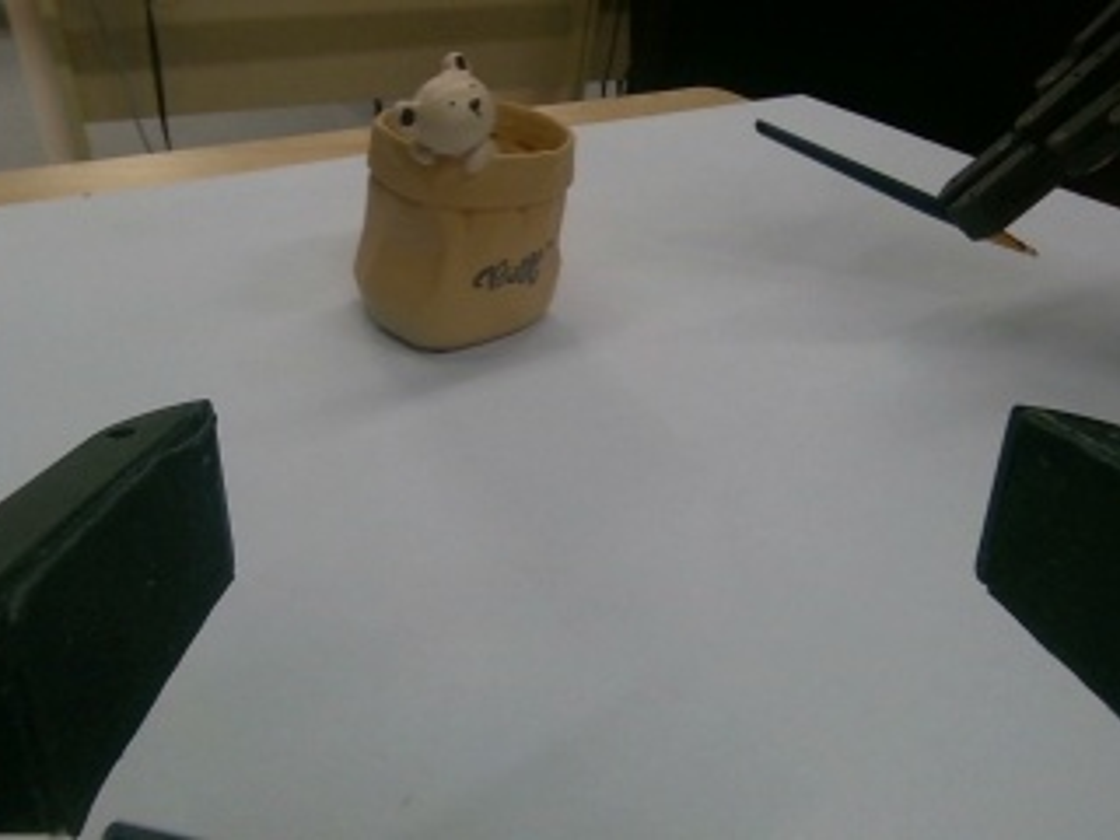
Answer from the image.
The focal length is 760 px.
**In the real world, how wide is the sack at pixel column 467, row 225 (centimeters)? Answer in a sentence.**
A grasp on the sack at pixel column 467, row 225 requires a jaw opening of about 7.3 cm.

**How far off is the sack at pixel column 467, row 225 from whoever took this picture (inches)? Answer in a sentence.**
From the lens, the sack at pixel column 467, row 225 is about 10.6 in away.

